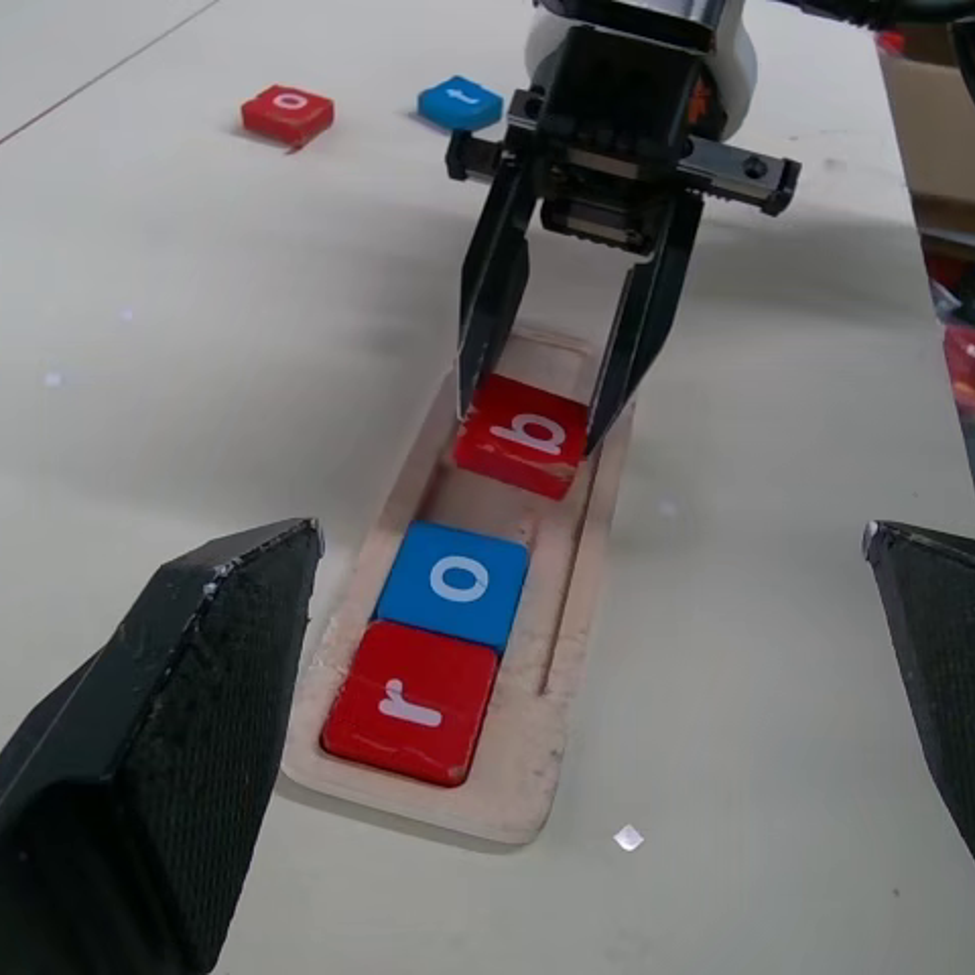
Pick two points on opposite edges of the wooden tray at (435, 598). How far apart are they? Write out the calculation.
Actual size ≈ 5.5 cm
Endpoints: (350, 579), (588, 632)
Size in pixels = sqrt((588 - 350)^2 + (632 - 579)^2) = 244 px
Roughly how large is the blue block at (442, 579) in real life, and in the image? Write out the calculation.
Actual size ≈ 2.9 cm
Endpoints: (395, 566), (516, 601)
Size in pixels = sqrt((516 - 395)^2 + (601 - 566)^2) = 126 px
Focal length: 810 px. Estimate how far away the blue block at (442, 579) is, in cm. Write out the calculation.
Distance from the camera = focal length * actual size / size in pixels = 810 * 2.9 / 126 = 18.6 cm
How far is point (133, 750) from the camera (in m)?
0.06
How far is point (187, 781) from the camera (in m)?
0.07
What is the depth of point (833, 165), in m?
0.38
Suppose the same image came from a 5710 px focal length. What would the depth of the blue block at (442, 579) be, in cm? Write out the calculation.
Distance from the camera = focal length * actual size / size in pixels = 5710 * 2.9 / 126 = 131.4 cm
